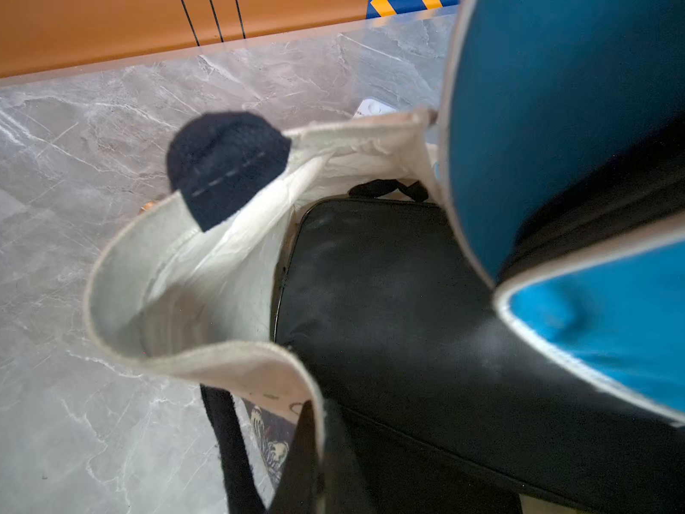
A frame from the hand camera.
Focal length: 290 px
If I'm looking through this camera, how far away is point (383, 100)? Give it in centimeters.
around 41.0 centimeters

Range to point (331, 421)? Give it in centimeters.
around 8.1 centimeters

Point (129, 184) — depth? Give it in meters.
around 0.337 meters

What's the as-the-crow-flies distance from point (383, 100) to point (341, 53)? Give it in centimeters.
around 10.2 centimeters

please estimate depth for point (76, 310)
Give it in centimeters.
around 28.9 centimeters

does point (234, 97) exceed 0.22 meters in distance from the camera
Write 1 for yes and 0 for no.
1

